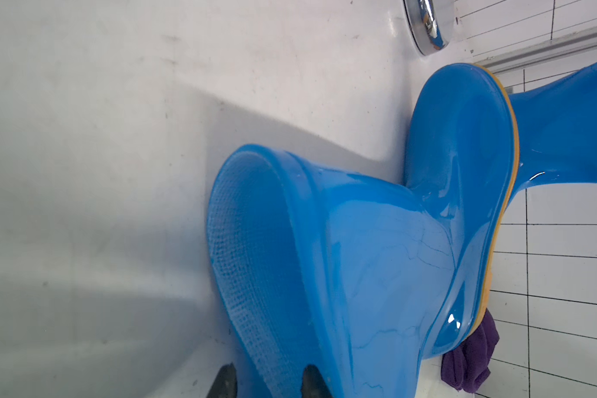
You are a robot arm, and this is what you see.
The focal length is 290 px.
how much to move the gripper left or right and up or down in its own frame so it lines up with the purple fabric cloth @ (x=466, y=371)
right 279 millimetres, down 267 millimetres

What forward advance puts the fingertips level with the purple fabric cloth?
approximately 195 millimetres

